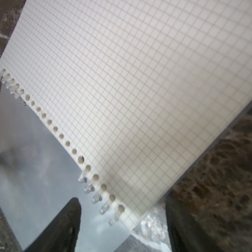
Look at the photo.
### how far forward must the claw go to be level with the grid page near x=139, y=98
3.5 centimeters along the approach axis.

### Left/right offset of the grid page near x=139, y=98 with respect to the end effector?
Approximately 1.2 centimeters to the right.

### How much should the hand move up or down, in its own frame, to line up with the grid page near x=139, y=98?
Estimate: 5.9 centimeters up.

